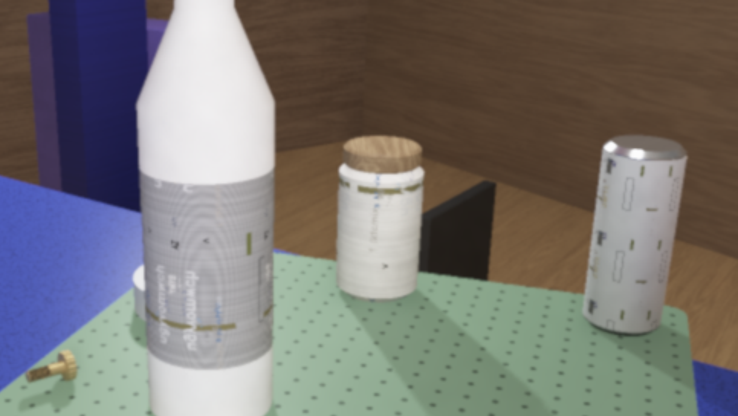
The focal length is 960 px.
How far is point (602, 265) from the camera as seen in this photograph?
0.69m

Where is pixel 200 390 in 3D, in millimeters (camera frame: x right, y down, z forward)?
(-96, 104, 539)

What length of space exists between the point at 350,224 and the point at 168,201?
9.15 inches

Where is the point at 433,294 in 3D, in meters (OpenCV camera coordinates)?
(0.049, 0.067, 0.756)

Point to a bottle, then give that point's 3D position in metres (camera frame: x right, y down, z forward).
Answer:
[207, 188], at (-0.085, -0.010, 0.501)

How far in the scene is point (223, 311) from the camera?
1.725 feet

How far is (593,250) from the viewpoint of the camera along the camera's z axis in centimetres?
70.0

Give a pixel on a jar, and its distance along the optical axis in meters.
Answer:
[379,217], 0.708 meters

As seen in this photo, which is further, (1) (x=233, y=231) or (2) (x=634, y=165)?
(2) (x=634, y=165)

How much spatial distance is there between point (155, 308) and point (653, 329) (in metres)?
0.36

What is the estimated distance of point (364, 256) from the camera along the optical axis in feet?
2.36

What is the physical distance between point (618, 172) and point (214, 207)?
297 millimetres

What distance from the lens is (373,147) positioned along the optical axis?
71.5 cm

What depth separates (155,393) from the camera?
1.822 feet

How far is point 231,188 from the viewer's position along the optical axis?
0.51 meters

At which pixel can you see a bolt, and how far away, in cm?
(61, 369), 58.7 cm

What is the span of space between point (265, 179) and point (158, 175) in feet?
0.19

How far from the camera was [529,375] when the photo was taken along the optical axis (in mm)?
636

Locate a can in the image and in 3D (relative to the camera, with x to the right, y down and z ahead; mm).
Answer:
(633, 234), at (177, 18, 674)
